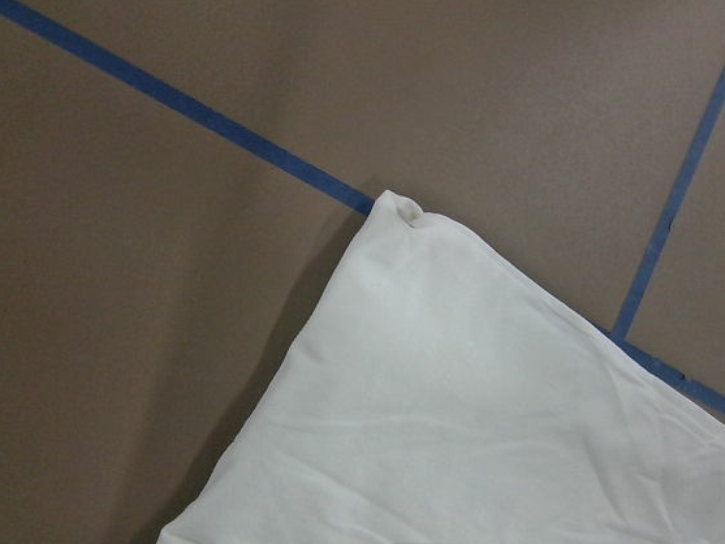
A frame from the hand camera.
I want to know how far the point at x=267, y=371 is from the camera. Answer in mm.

314 mm

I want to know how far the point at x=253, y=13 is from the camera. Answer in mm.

323 mm

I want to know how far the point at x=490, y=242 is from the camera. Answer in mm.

342 mm

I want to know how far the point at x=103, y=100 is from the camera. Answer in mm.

305 mm

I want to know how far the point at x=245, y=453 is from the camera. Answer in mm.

305 mm

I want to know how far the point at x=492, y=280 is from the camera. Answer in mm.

334 mm

